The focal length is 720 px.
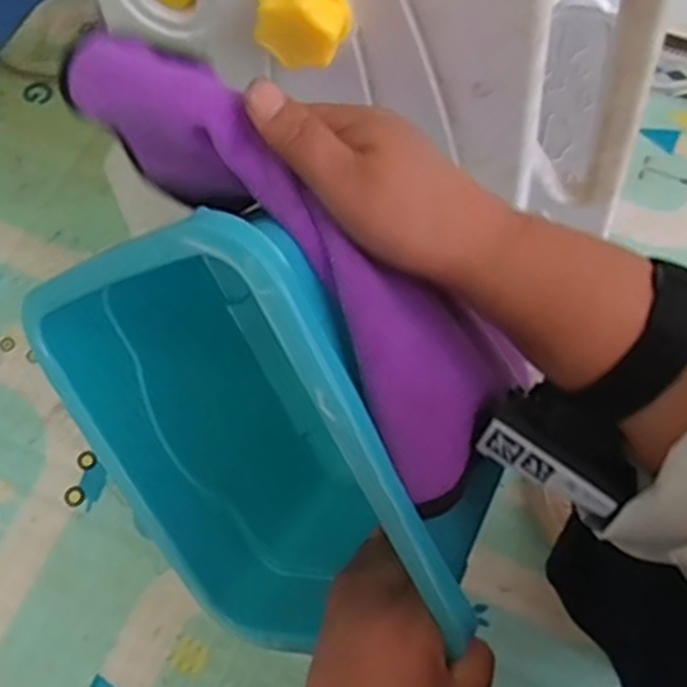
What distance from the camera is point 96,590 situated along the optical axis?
749mm

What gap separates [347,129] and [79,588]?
2.059 ft

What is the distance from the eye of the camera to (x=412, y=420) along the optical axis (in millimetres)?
302

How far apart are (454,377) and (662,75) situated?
838 mm

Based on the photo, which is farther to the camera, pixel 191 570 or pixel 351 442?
pixel 191 570

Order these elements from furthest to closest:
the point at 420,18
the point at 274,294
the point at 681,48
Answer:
the point at 681,48, the point at 420,18, the point at 274,294

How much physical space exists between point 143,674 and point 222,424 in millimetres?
447

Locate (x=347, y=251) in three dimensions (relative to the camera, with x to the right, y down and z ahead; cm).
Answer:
(0.2, -3.8, 29.9)

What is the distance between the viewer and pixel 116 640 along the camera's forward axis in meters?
0.751

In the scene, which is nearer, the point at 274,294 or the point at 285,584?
the point at 274,294

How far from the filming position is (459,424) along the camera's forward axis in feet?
1.031

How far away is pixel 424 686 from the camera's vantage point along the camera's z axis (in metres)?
0.312

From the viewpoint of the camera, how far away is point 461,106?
44.6cm

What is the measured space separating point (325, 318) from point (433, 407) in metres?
0.060

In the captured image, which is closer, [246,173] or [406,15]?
[246,173]

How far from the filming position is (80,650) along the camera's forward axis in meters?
0.742

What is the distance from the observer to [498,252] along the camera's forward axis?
27.8 centimetres

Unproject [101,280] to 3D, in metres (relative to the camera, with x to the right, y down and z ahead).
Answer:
(-0.107, -0.028, 0.319)

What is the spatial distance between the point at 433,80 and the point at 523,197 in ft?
0.397

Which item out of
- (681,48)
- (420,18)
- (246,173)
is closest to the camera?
(246,173)

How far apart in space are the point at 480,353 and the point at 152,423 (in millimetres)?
192

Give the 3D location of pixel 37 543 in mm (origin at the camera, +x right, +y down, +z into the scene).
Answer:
(-331, 217, 778)

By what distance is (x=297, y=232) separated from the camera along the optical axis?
0.989ft
